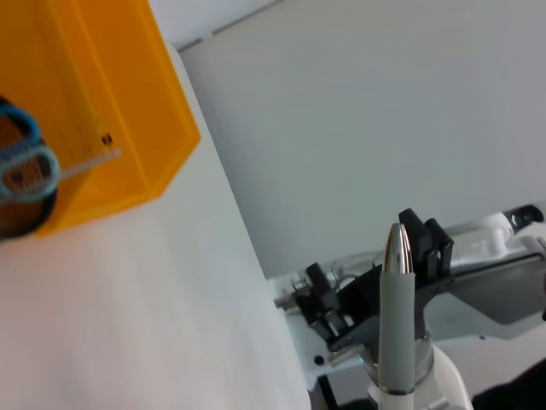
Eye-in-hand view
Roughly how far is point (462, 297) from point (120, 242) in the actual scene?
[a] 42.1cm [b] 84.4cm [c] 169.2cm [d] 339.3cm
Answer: [c]
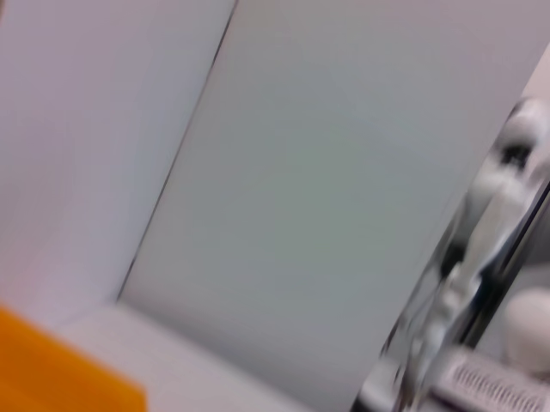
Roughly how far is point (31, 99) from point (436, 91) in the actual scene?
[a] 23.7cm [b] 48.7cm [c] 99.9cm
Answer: [b]
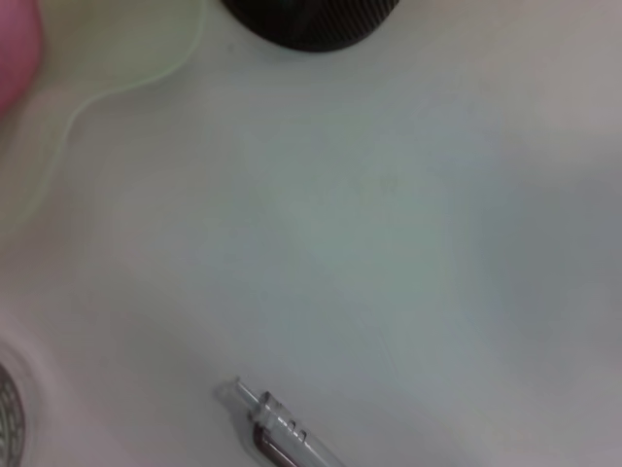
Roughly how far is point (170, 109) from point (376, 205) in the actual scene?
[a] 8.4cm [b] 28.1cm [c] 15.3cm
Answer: [a]
